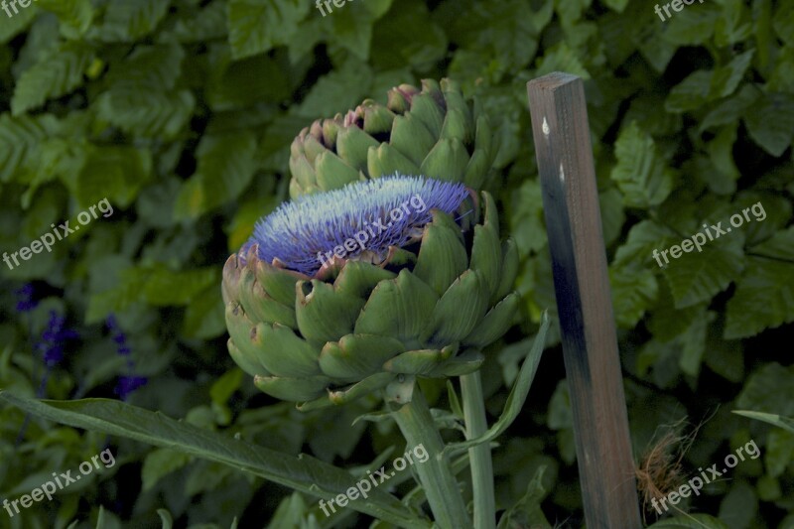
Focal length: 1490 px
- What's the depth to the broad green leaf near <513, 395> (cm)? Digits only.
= 66.4
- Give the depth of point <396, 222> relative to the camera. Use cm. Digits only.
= 65.6
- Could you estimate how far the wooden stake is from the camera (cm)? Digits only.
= 69.4
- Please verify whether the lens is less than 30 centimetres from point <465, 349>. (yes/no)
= no
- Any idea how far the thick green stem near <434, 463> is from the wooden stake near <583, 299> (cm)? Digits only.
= 10.4
